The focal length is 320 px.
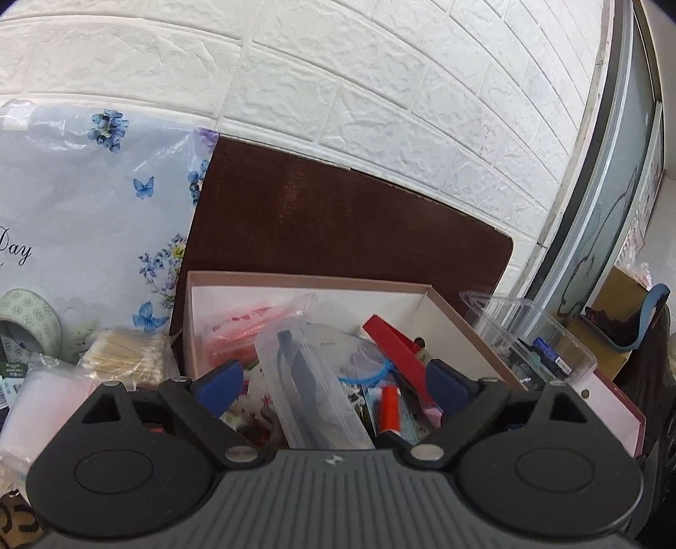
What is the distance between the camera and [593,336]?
88.8 centimetres

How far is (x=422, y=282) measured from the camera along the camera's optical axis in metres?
0.408

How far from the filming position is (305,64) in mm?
239

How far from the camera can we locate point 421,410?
0.786ft

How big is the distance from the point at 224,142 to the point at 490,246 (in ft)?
1.313

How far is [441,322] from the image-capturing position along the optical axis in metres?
0.382

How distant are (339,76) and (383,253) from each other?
20.0 centimetres

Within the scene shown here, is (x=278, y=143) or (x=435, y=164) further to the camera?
(x=435, y=164)

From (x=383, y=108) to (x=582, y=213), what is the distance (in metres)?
0.702

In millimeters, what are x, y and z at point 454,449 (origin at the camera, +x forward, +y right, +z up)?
(60, 28, -37)

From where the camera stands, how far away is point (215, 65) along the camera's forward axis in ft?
0.676

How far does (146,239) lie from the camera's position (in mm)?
230

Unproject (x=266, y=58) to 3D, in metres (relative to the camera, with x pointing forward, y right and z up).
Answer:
(0.221, -0.059, 0.204)

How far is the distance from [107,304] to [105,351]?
0.155 feet

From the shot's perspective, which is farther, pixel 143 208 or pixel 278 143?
pixel 278 143

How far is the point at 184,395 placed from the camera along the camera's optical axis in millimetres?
84

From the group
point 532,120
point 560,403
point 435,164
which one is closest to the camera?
point 560,403

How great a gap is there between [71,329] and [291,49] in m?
0.343

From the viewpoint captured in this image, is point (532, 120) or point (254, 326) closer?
point (254, 326)

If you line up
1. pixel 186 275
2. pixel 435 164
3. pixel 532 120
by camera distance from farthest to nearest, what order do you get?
pixel 532 120, pixel 435 164, pixel 186 275

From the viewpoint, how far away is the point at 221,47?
199mm

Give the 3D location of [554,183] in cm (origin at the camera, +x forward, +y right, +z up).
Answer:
(53.6, 48.6, 22.6)

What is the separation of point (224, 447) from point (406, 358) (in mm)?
222
